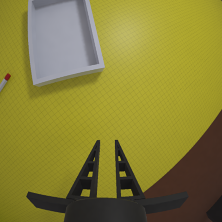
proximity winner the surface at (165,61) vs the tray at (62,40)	tray at (62,40)
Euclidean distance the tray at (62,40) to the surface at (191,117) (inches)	13.0
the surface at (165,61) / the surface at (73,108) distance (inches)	8.4
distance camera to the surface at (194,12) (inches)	10.8
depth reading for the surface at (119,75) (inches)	9.7
